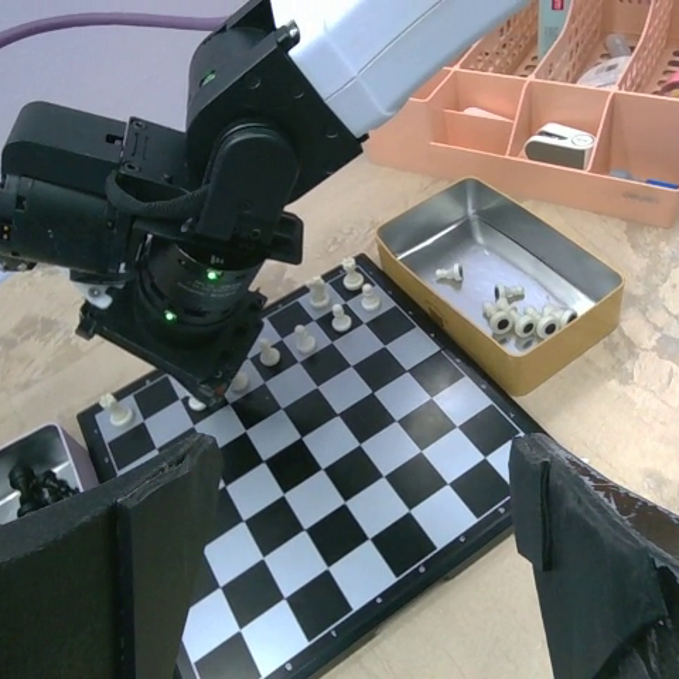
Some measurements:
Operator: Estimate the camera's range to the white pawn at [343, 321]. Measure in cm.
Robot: Approx. 50.6 centimetres
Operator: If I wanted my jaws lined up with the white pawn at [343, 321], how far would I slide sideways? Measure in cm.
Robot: Left by 4.2 centimetres
